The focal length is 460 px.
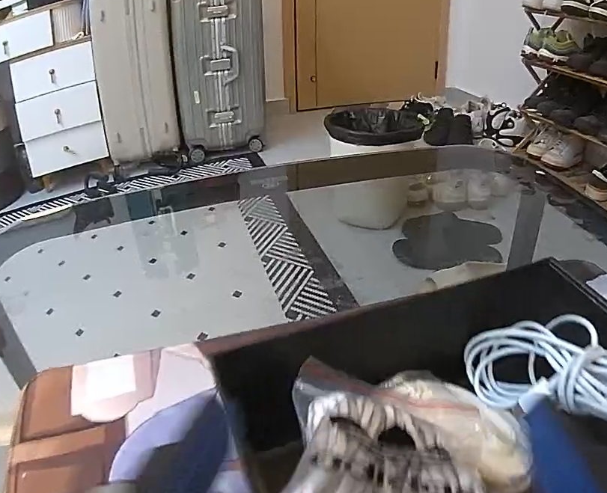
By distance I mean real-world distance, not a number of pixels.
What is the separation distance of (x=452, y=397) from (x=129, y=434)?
170mm

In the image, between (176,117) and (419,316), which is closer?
(419,316)

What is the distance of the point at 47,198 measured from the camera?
1.666 metres

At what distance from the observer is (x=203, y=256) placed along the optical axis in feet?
1.258

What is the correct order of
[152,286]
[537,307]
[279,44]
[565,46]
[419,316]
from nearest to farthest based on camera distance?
[419,316]
[537,307]
[152,286]
[565,46]
[279,44]

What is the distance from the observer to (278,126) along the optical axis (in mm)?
2147

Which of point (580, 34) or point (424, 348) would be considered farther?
point (580, 34)

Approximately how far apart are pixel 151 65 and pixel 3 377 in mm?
1566

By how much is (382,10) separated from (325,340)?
95.50 inches

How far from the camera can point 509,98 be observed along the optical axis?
2.033m

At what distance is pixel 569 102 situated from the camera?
1.465 m

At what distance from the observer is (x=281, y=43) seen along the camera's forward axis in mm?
2157

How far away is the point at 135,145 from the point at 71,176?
0.315m

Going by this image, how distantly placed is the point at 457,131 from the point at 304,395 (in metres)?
1.794

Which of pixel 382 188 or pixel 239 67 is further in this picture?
pixel 239 67

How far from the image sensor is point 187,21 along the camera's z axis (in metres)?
1.531

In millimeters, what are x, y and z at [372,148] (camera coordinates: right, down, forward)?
(166, -244, 1114)

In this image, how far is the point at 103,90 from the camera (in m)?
1.567

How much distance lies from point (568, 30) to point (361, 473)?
1922mm

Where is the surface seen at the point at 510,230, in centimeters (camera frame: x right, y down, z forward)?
(19.4, -1.8, 40.3)

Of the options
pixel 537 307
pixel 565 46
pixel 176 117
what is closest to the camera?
pixel 537 307

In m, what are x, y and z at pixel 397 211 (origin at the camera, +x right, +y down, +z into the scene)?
(0.091, -0.035, 0.445)

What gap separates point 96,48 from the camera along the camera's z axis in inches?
58.11
